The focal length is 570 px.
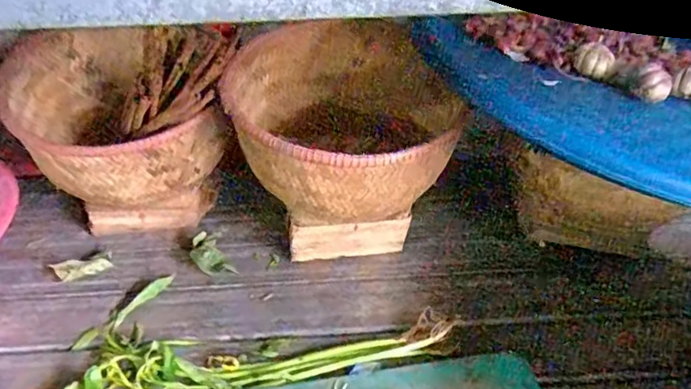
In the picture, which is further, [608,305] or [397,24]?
[397,24]

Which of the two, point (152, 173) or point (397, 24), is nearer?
point (152, 173)

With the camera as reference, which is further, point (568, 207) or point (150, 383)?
point (568, 207)

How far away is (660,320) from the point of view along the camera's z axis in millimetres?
603

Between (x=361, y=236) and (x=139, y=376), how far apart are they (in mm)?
298

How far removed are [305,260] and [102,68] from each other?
1.405 ft

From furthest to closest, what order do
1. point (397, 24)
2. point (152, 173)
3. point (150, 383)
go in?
point (397, 24) → point (152, 173) → point (150, 383)

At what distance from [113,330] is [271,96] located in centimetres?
33.9

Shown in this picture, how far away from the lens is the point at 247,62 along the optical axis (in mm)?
674

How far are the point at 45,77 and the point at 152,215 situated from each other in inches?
9.16

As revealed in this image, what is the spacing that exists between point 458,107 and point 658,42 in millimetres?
291

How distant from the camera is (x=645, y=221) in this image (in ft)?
2.071

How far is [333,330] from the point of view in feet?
2.073

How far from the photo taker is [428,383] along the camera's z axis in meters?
0.549

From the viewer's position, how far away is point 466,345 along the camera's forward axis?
1.919 feet

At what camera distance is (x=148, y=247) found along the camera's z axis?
0.756 meters

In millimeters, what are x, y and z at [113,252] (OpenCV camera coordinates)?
(-295, 74, 722)

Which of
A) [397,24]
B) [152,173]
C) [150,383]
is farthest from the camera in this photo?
[397,24]

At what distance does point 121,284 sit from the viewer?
0.712 metres

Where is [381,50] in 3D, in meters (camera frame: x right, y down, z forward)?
(0.047, -0.186, 0.735)

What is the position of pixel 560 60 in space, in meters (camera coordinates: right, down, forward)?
(0.255, -0.159, 0.673)

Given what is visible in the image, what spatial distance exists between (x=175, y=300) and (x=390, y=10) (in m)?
0.520

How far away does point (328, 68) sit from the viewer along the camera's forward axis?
760 mm
